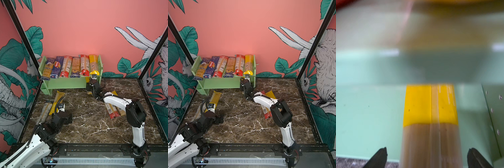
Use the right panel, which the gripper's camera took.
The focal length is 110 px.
[request] Tell me how far into the scene the yellow-banded pack at column 430, row 107 sits, measured from the camera. Roughly is fine. Tell me briefly.
[reply] Around 6 inches.
